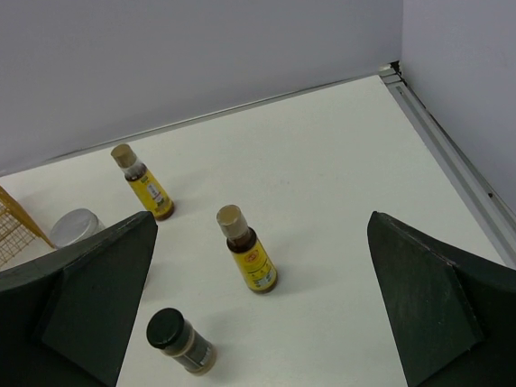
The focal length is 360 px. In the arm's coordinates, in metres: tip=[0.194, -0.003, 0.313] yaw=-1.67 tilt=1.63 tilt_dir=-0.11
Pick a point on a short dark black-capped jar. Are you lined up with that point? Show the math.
Short dark black-capped jar: pixel (170, 333)
Where the gripper would land if lowered straight down: below the image
Error right in the image: about -0.149 m
Error up in the image: about 0.038 m
Image right, in the arm's axes = (cos(yaw), sin(yaw)) = (cos(-1.67), sin(-1.67)) = (-0.099, -0.995)
Image up, in the arm's axes = (-sin(yaw), cos(yaw)) = (0.995, -0.099)
Move = error right * image right + error up * image up = -0.149 * (-0.099, -0.995) + 0.038 * (0.995, -0.099) = (0.053, 0.144) m
New position = tip + move = (0.194, -0.003) + (0.053, 0.144) = (0.247, 0.141) m
Distance to move = sqrt(0.053^2 + 0.144^2) = 0.153 m
Lined up (within 0.02 m)? 0.153 >= 0.02, so no
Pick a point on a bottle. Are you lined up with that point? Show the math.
Bottle: pixel (257, 269)
Where the gripper would land if lowered straight down: below the image
Error right in the image: about -0.072 m
Error up in the image: about 0.122 m
Image right, in the arm's axes = (cos(yaw), sin(yaw)) = (cos(-1.67), sin(-1.67)) = (-0.099, -0.995)
Image up, in the arm's axes = (-sin(yaw), cos(yaw)) = (0.995, -0.099)
Move = error right * image right + error up * image up = -0.072 * (-0.099, -0.995) + 0.122 * (0.995, -0.099) = (0.129, 0.060) m
New position = tip + move = (0.194, -0.003) + (0.129, 0.060) = (0.323, 0.057) m
Distance to move = sqrt(0.129^2 + 0.060^2) = 0.142 m
Lined up (within 0.02 m)? 0.142 >= 0.02, so no
